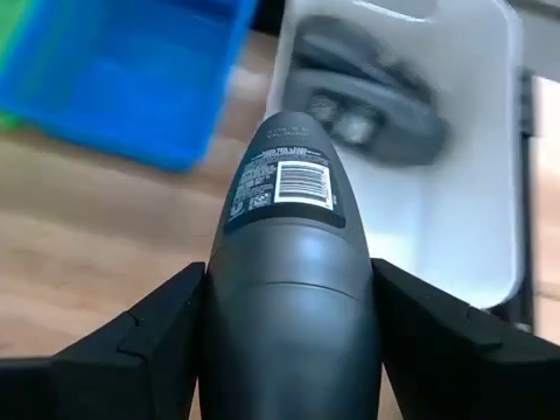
**Question:** What's the camera's distance to the white rectangular plastic bin at (x=457, y=200)?
**Answer:** 24.5 centimeters or so.

**Question:** Camera-wise, the spot at (x=509, y=246) or the blue bin at (x=126, y=70), which is closer?
**Answer:** The spot at (x=509, y=246) sits closer.

**Question:** Checking: how far is the spot at (x=110, y=147) from my camera right now?
**Answer:** The depth is 21.6 centimeters.

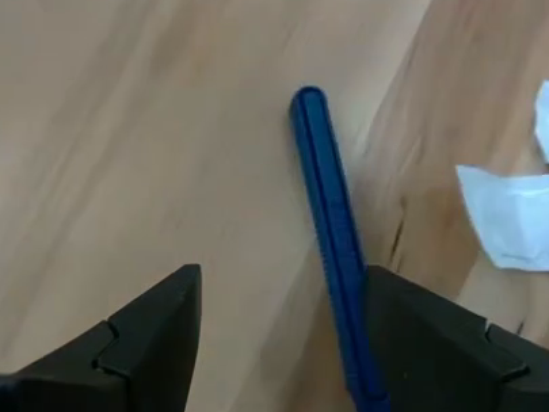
**Question:** What's the camera's distance to the spot at (x=265, y=48)?
**Answer:** 13.5 centimeters or so.

**Question:** Checking: how far is the thin dark-blue razor handle at (x=338, y=240) from my camera right now?
**Answer:** The depth is 12.0 centimeters.

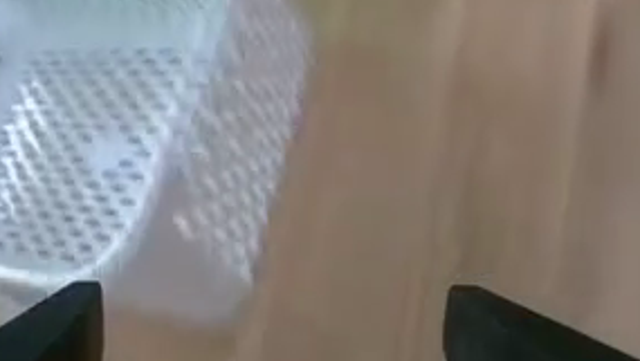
**Question:** What's the camera's distance to the spot at (x=331, y=28)?
**Answer:** 29.2 centimeters or so.

**Question:** Checking: how far is the white perforated basket at (x=41, y=131) from my camera right now?
**Answer:** The depth is 32.0 centimeters.

